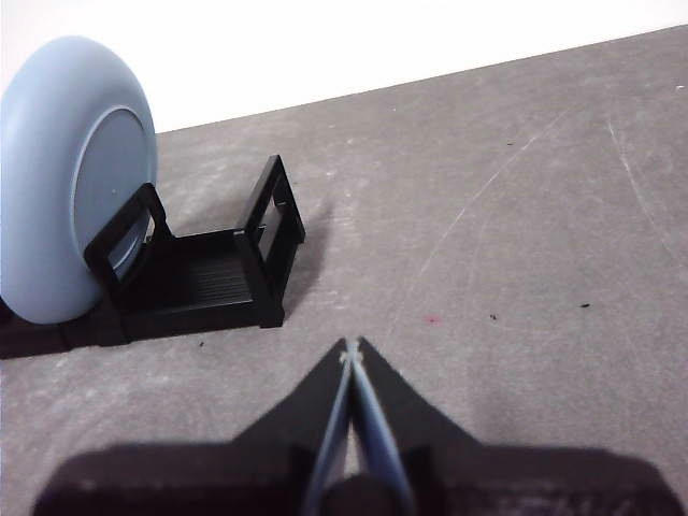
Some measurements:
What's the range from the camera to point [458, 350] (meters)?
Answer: Maybe 0.282 meters.
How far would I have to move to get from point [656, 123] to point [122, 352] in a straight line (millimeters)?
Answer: approx 503 millimeters
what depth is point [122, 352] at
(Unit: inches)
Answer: Looks like 13.7 inches.
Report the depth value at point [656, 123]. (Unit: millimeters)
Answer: 458 millimeters.
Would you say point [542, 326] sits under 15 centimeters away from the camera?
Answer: no
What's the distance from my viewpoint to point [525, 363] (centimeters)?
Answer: Around 26.4 centimeters.
